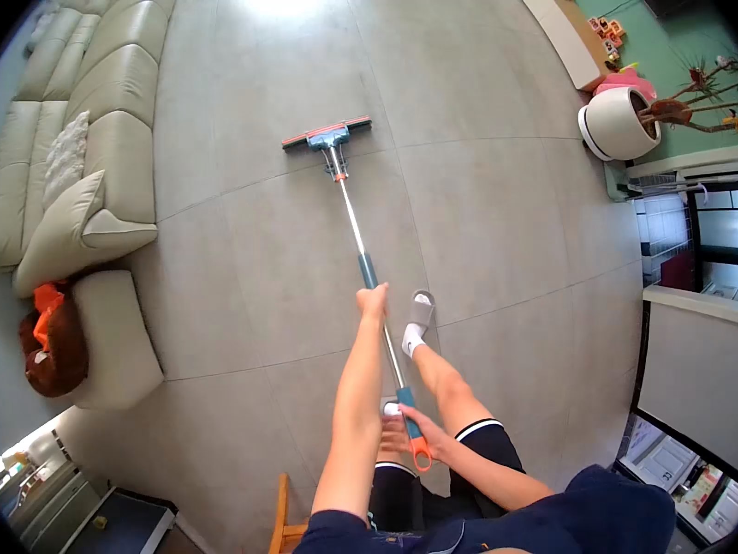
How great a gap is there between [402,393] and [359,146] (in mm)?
1014

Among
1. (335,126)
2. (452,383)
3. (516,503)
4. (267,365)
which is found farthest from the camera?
(267,365)

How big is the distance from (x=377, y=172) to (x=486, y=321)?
835 millimetres

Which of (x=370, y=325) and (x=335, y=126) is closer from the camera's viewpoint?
(x=370, y=325)

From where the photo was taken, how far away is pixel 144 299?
1.132 metres

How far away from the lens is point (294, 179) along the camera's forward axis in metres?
1.121

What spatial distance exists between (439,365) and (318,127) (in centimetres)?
103.0

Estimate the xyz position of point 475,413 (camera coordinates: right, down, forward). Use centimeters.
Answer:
(26.6, 33.8, 61.5)

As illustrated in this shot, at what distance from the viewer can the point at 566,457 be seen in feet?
4.351

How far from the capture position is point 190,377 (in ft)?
3.765

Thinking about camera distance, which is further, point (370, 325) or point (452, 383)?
point (452, 383)

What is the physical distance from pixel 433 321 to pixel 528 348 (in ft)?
1.920

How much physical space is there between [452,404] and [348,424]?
0.413m

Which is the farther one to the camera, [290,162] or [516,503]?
[290,162]

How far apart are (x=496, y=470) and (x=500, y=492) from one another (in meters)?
0.049

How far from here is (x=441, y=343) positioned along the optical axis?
123.9 centimetres

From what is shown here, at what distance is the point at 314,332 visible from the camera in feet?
3.975

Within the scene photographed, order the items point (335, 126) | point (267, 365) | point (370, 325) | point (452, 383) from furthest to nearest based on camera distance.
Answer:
point (267, 365) → point (335, 126) → point (452, 383) → point (370, 325)

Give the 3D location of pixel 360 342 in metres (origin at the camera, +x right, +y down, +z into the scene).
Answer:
(-0.015, 0.121, 0.514)

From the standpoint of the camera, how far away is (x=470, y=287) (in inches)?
47.22

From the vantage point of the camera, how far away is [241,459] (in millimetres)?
1253

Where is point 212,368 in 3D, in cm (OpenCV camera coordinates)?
(-75.3, 43.2, 116.2)

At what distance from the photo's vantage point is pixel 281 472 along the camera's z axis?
1272mm
